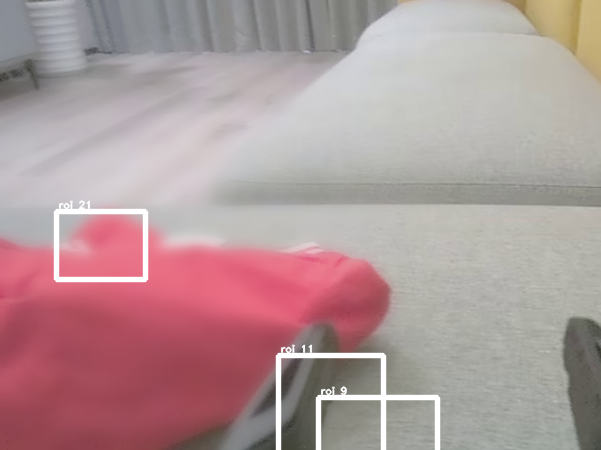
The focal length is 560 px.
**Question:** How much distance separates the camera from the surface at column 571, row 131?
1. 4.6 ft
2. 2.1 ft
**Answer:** 2

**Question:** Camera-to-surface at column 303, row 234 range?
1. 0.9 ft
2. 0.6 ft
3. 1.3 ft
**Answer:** 3

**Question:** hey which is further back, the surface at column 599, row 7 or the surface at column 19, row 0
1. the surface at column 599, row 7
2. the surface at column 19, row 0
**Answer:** 2

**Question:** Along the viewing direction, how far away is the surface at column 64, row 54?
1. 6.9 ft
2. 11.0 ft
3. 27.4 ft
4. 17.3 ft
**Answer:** 2

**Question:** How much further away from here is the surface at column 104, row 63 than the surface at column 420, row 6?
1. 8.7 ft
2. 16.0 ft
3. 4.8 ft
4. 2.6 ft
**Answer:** 3

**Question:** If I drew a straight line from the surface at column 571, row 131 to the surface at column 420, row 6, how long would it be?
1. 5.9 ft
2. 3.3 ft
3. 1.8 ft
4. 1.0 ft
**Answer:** 1

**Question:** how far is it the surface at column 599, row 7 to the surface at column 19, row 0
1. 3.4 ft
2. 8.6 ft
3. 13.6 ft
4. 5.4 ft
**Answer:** 2

